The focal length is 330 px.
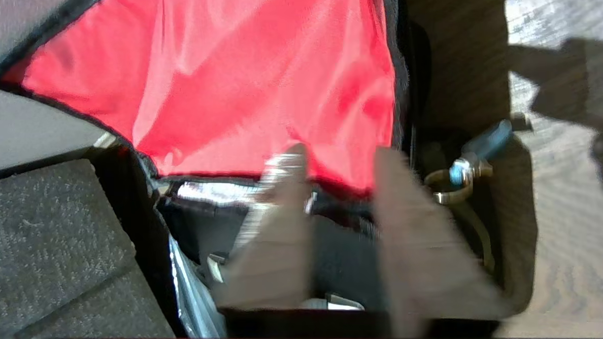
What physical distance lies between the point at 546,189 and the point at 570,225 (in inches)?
1.41

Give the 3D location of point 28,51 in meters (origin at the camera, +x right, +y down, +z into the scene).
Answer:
(-0.207, -0.089, 0.255)

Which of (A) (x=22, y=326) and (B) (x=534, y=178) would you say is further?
(A) (x=22, y=326)

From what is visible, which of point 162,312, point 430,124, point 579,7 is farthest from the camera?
point 162,312

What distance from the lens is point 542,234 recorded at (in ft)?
0.936

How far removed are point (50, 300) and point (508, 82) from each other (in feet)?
2.479

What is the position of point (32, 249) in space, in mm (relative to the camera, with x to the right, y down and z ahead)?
(-469, 140, 581)

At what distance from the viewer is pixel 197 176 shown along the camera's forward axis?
295 millimetres

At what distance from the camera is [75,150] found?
675mm

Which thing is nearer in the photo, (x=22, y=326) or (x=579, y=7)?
(x=579, y=7)

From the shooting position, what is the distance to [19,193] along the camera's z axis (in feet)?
1.921

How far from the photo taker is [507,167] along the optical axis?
285mm

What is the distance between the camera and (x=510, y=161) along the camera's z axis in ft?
0.925

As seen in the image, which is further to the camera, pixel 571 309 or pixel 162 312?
pixel 162 312

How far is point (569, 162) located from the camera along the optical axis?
0.256m

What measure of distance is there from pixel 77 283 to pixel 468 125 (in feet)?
2.304

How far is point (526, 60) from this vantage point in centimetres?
24.9

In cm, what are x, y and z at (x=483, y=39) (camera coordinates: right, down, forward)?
(14.7, -10.5, 25.9)

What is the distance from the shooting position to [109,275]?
0.682 m

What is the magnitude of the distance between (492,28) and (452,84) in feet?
0.168

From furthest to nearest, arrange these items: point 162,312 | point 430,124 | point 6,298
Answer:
point 162,312 → point 6,298 → point 430,124

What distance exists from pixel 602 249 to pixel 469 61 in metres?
0.190

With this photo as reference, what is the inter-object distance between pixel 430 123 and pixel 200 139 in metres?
0.209
